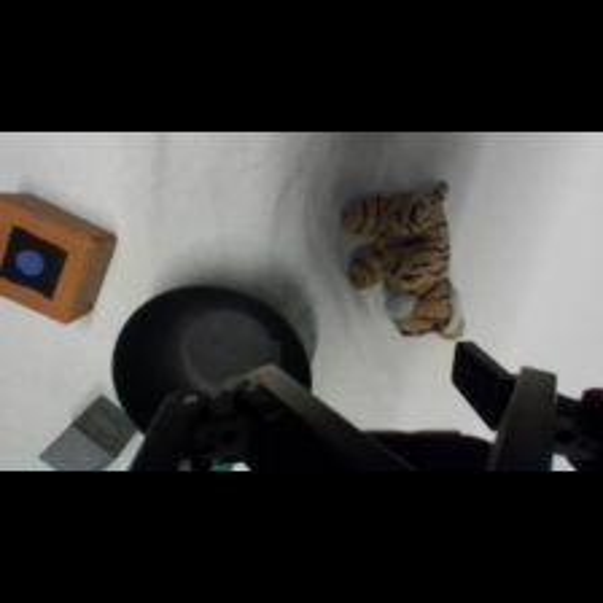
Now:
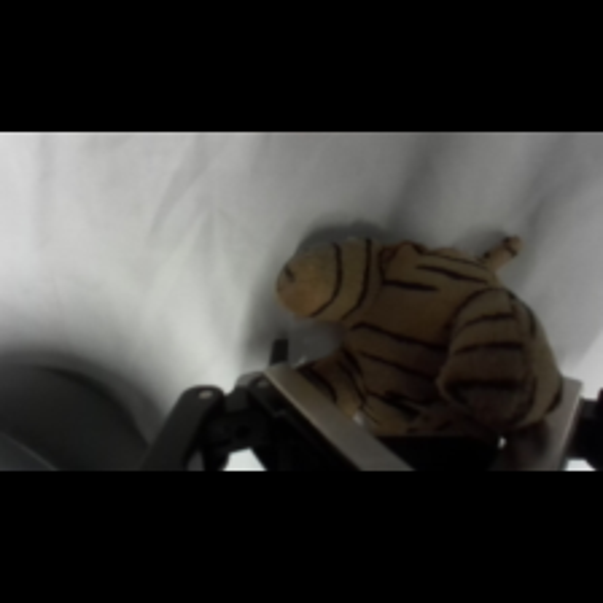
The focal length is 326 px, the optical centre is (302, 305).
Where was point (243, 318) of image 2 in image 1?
[326, 245]
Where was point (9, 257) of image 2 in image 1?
[201, 233]
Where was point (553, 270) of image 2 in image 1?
[468, 197]
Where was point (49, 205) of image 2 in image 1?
[223, 203]
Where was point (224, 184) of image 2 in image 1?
[312, 179]
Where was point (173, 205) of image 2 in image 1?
[287, 193]
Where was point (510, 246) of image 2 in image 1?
[446, 188]
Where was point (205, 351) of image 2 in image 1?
[307, 266]
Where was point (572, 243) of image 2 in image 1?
[473, 183]
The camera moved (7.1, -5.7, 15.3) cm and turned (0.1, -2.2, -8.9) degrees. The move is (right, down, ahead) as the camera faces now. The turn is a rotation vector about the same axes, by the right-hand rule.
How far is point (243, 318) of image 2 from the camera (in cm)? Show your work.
In image 1: (326, 245)
Lens distortion: small
Corrected for the turn = (326, 245) rotated by (-0.1, 2.2, 8.9) degrees = (348, 251)
Shift in x = 348 - 243 = 105 px
Pixels from centre = 348 - 302 = 46 px
Depth = (focal length * move right - pixels from centre * move ahead) / shift = (326 * 7.1 - 46 * 15.3) / 105 = (2314.6 - 703.8) / 105 = 1610.8 / 105 = 15.3 cm
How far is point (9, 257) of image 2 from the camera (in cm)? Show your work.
In image 1: (201, 233)
Lens distortion: small
Corrected for the turn = (201, 233) rotated by (-0.1, 2.2, 8.9) degrees = (227, 221)
Shift in x = 227 - 9 = 218 px
Pixels from centre = 227 - 302 = -75 px
Depth = (focal length * move right - pixels from centre * move ahead) / shift = (326 * 7.1 - (-75) * 15.3) / 218 = (2314.6 - (-1147.5)) / 218 = 3462.1 / 218 = 15.9 cm
